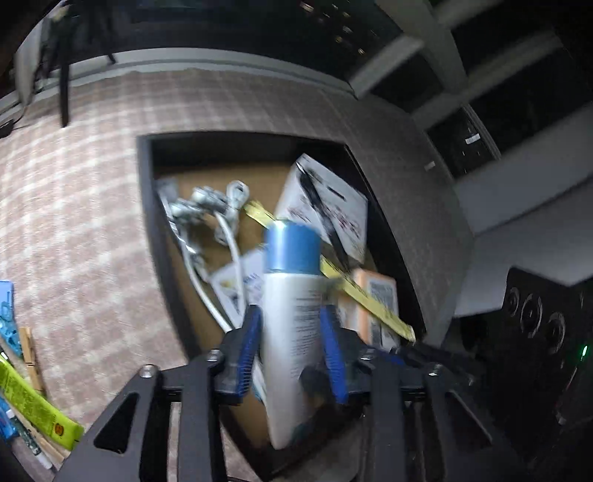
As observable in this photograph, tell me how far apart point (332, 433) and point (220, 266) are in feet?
0.808

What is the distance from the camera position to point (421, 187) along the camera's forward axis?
652 mm

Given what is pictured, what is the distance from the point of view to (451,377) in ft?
0.190

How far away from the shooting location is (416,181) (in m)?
0.647

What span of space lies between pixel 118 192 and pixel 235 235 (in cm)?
14.0

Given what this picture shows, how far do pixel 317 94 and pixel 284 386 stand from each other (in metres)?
0.606

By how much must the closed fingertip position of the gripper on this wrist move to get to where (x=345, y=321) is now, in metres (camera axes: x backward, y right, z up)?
(-0.112, 0.060, -0.044)

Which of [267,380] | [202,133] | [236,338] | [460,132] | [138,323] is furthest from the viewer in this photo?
[460,132]

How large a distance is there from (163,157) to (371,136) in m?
0.555

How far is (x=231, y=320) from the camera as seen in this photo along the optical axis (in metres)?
0.183

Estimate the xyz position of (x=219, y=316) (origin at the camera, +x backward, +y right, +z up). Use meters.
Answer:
(-0.182, -0.062, -0.056)

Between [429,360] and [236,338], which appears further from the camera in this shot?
[429,360]

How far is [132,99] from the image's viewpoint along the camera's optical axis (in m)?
0.210

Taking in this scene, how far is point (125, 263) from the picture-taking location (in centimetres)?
16.9

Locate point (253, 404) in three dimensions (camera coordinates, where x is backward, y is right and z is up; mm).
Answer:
(-189, -39, -155)

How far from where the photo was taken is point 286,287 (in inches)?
4.54

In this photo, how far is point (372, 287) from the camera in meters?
0.260

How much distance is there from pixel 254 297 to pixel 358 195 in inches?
9.13

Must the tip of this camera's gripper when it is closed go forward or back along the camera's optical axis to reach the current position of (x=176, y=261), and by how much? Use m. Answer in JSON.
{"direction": "forward", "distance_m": 0.065}

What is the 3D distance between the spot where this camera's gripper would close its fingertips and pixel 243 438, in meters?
0.123

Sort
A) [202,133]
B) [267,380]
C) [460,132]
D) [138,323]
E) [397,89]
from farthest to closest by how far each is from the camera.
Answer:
[460,132] → [397,89] → [202,133] → [138,323] → [267,380]

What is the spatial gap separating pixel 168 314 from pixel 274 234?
5.31 inches

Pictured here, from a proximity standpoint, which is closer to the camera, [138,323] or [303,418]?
[303,418]

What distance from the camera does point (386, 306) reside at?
10.36 inches

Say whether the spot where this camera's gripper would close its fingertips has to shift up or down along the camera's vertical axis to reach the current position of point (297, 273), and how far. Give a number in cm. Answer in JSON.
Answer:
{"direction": "up", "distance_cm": 2.3}

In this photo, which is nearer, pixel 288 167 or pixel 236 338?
pixel 236 338

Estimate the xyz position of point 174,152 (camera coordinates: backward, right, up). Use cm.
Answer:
(-20.4, -12.7, 10.5)
